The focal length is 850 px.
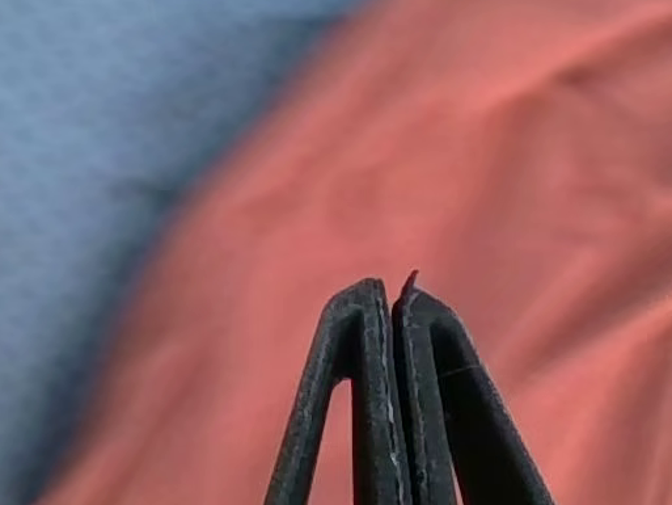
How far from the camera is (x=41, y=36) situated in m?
0.22

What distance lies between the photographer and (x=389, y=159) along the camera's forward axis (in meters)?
0.26

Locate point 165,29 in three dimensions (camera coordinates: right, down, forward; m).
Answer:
(-0.046, -0.059, 0.231)

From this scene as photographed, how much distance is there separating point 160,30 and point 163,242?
5.7 cm

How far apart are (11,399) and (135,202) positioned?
6.5 cm

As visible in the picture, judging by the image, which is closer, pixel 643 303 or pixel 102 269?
pixel 102 269

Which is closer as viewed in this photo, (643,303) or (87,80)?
(87,80)

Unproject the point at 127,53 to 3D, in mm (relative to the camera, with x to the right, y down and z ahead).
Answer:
(-55, -52, 228)

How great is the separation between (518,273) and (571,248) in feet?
0.08

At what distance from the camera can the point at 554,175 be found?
29.7 centimetres

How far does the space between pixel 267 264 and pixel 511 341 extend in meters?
0.10

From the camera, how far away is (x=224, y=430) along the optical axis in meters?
0.25

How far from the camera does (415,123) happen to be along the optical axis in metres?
0.26

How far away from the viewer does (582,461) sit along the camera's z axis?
1.143 ft

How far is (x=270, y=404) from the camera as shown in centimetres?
24.9

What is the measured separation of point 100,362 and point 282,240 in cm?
6.3

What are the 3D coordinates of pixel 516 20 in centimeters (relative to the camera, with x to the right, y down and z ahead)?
(5.6, -7.1, 27.4)

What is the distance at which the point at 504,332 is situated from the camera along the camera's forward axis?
0.948 feet

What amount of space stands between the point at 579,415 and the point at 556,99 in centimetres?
12.2

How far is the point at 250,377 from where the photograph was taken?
24.8cm
